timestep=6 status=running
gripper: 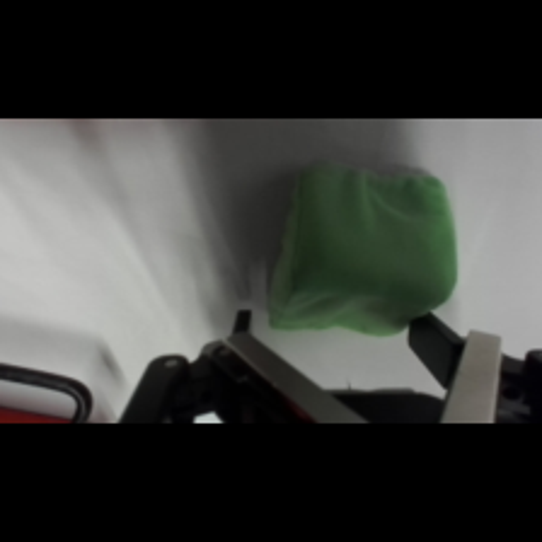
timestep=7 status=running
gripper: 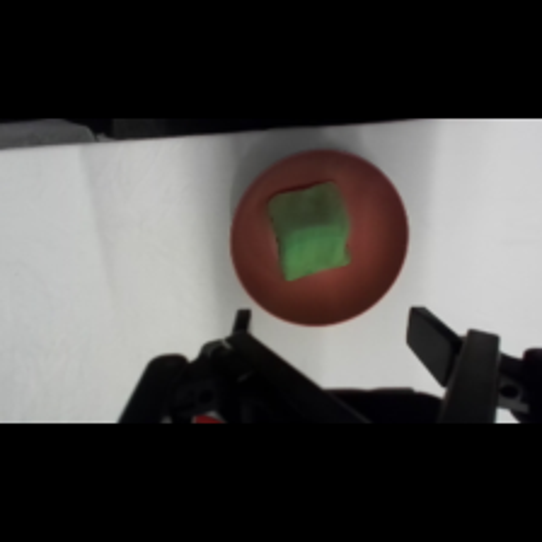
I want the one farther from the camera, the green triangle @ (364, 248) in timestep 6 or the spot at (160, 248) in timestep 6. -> The spot at (160, 248) in timestep 6 is more distant.
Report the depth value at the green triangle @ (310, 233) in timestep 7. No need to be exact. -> That's 29 cm.
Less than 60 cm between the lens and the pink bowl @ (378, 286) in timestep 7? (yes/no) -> yes
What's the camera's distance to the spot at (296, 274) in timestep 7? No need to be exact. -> It's roughly 33 cm from the lens.
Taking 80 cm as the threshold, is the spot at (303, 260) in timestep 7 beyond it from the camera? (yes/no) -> no
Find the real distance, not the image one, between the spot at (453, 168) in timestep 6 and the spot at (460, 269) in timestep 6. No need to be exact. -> 6 cm or so.
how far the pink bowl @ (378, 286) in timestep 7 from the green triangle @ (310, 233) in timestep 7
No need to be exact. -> My estimate is 9 cm.
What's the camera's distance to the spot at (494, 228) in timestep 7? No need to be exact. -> The camera is 35 cm from the spot at (494, 228) in timestep 7.
